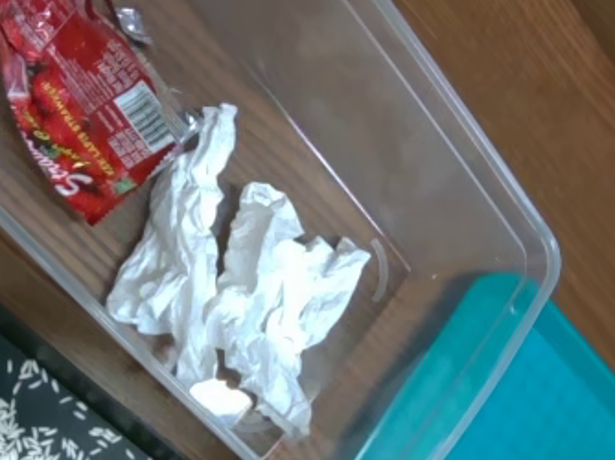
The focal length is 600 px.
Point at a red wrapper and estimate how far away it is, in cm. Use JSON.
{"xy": [78, 80], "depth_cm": 28.1}
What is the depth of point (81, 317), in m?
0.303
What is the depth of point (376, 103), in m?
0.300
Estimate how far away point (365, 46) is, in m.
0.277
